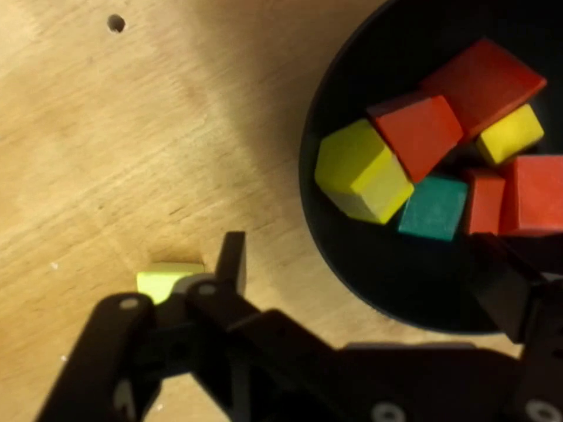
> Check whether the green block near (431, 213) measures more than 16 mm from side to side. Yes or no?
Yes
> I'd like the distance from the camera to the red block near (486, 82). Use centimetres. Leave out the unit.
20.7
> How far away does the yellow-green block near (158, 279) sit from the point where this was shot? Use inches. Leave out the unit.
10.0
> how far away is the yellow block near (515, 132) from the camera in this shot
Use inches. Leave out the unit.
8.7
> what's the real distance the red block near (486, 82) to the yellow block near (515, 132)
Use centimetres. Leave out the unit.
3.3
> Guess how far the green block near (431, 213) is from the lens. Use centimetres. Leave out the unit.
23.3
